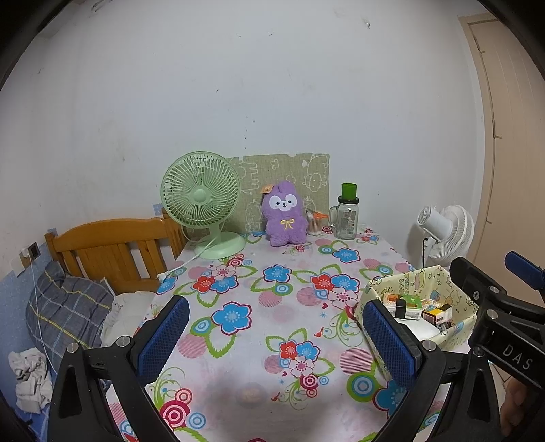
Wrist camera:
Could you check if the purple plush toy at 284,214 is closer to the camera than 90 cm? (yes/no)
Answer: Yes
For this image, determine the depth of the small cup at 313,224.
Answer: Approximately 72.8 cm.
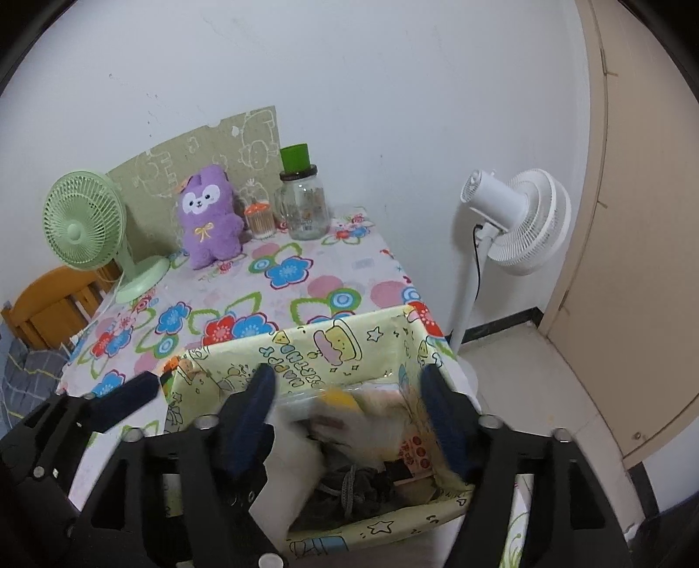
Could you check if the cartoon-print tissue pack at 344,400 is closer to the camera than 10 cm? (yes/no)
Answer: No
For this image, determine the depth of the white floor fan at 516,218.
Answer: Approximately 52.0 cm.
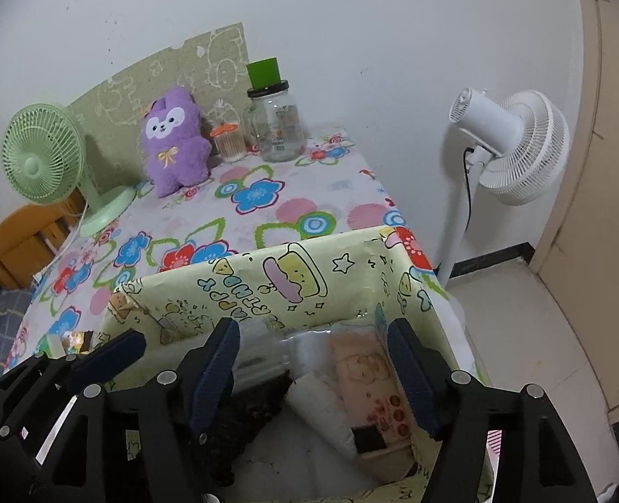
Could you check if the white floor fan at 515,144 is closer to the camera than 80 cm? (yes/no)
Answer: Yes
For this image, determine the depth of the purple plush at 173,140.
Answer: Approximately 43.4 cm.
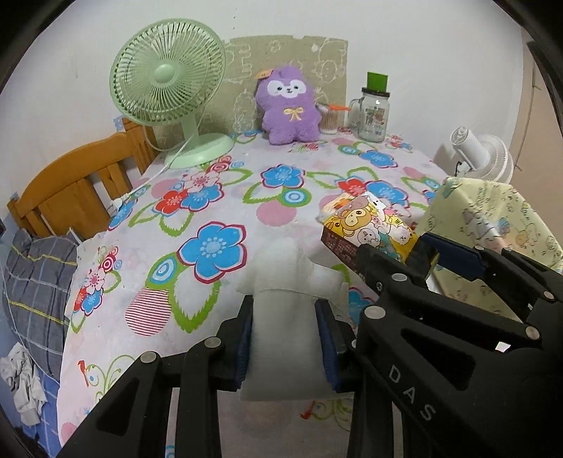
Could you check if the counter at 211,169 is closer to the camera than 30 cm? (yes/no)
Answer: No
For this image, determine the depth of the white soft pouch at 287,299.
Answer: Approximately 9.8 cm.
